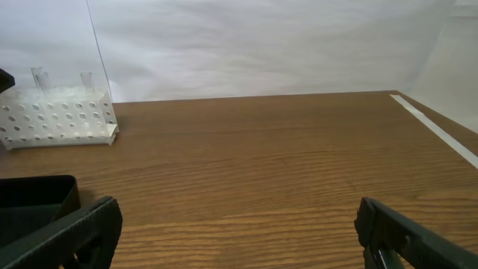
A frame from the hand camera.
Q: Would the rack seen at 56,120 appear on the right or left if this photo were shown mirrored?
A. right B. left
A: A
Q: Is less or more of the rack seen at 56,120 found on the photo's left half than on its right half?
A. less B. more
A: B
